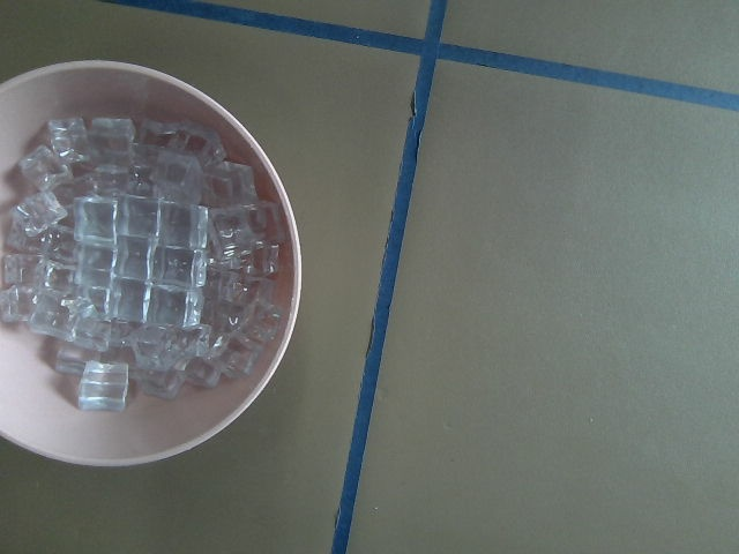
[request] Depth estimate for point column 619, row 173, please. Measure in millimetres. Digits only.
[reply] 347
[request] What distance is there between point column 619, row 173 and point column 112, row 499 (millimetres)? Digits only.
[reply] 409
[request] Distance of point column 267, row 289 relative to point column 252, row 247 (millimetres)? Digits only.
[reply] 25
